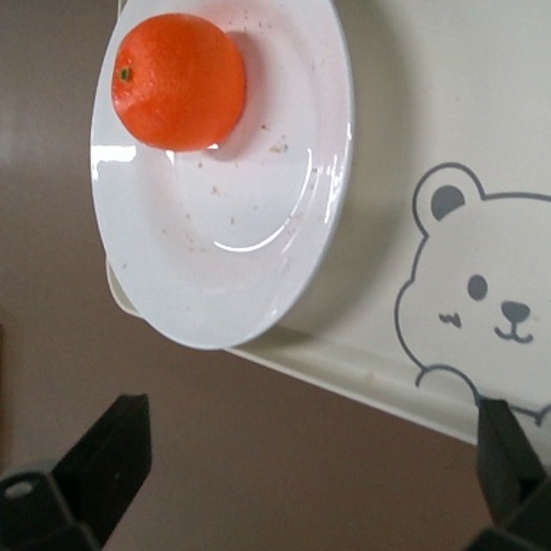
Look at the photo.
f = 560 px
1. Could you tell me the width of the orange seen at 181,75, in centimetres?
6.6 cm.
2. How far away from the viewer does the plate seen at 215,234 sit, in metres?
0.341 m.
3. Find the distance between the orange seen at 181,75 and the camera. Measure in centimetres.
27.5 cm.
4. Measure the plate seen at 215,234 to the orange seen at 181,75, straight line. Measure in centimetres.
10.5 cm.
